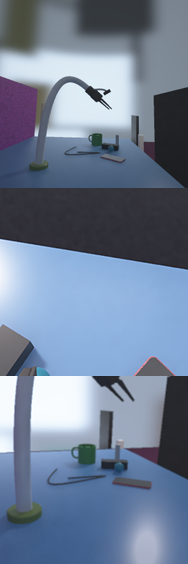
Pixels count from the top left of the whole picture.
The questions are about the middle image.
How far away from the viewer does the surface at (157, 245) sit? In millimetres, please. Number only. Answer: 854
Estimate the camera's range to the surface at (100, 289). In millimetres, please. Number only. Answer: 454
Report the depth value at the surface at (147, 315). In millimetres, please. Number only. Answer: 433
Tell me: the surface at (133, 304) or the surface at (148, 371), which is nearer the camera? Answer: surface at (148, 371)
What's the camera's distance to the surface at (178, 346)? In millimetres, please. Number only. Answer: 411
